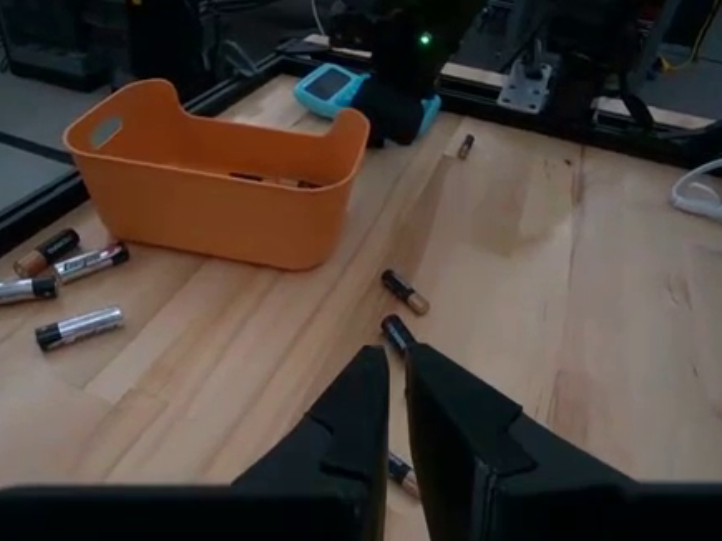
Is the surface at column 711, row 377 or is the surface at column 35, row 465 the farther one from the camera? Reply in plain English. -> I think the surface at column 711, row 377.
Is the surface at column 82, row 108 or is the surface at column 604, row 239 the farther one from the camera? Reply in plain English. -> I think the surface at column 82, row 108.
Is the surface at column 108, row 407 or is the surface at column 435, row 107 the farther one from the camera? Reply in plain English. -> I think the surface at column 435, row 107.
